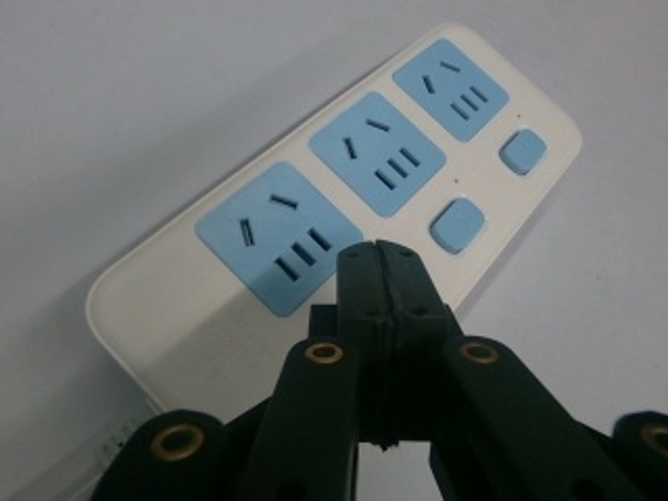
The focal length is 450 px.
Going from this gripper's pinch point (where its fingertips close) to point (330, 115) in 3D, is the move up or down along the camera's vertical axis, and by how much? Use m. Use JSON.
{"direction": "up", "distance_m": 0.050}

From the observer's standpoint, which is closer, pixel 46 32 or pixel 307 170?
pixel 307 170

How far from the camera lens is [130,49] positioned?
0.166 m

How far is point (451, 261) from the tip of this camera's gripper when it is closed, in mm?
33

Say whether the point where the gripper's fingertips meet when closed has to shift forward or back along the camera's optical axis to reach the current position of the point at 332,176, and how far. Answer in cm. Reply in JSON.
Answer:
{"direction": "forward", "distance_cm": 2.0}

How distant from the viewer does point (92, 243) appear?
0.138 meters

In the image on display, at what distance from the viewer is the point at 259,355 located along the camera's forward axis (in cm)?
11.1

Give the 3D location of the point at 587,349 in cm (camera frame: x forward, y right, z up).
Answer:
(16.9, 9.5, -3.7)

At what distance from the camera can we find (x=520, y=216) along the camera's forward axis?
0.146m

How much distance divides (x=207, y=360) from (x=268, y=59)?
0.125 meters

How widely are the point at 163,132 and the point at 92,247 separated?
0.154 ft

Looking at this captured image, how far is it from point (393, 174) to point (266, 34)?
0.091 m

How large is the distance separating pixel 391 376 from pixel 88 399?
0.091 meters

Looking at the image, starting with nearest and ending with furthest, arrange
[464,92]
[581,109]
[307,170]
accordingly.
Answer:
[307,170] → [464,92] → [581,109]

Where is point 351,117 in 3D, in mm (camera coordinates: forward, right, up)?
(142, 6, 42)

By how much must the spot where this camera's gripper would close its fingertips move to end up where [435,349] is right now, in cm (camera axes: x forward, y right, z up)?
(-3.7, 0.8, -0.9)

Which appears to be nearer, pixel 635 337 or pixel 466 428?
pixel 466 428

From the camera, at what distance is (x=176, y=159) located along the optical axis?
15.5 cm

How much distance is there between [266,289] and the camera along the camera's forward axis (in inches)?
4.58

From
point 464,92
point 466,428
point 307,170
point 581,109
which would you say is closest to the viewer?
point 466,428

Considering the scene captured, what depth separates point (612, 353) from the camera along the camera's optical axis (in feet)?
0.561

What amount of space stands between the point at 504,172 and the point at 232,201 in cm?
9.0

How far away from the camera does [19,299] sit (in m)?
0.128

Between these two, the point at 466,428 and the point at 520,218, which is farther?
the point at 520,218

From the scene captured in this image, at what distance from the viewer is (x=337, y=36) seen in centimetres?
19.3

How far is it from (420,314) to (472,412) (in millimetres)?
22

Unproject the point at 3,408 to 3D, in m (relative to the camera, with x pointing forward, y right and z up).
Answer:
(0.118, -0.087, -0.042)
